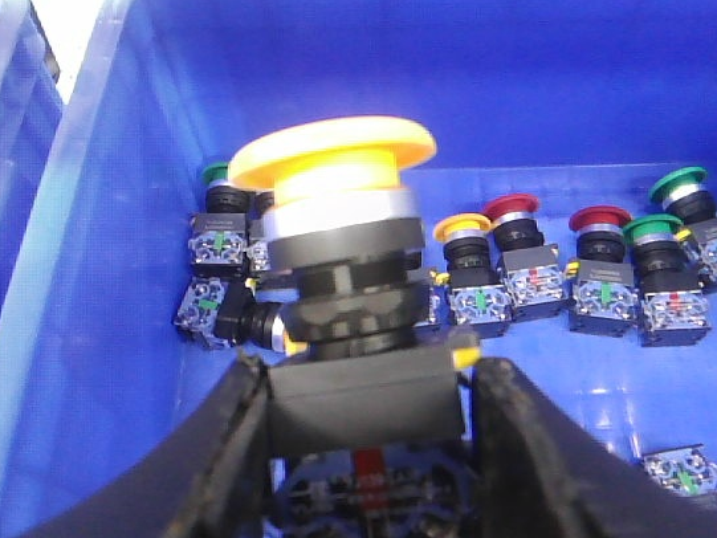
<question>Estimate depth: pixel x=416, y=537.</question>
<answer>~98 mm</answer>
<question>How far from the camera would you say pixel x=183, y=265 is?</question>
<answer>~411 mm</answer>
<question>Tell me the distance between pixel x=598, y=403 and pixel x=533, y=3.</question>
<answer>~231 mm</answer>
<question>Pixel x=684, y=257 to pixel x=472, y=248, how far?</question>
<answer>~130 mm</answer>
<question>Is pixel x=533, y=3 in front of pixel x=472, y=248, as seen from the camera?</question>
<answer>Yes</answer>
<question>How far do you reckon pixel x=416, y=537 is from pixel x=391, y=476?</question>
<answer>~9 mm</answer>
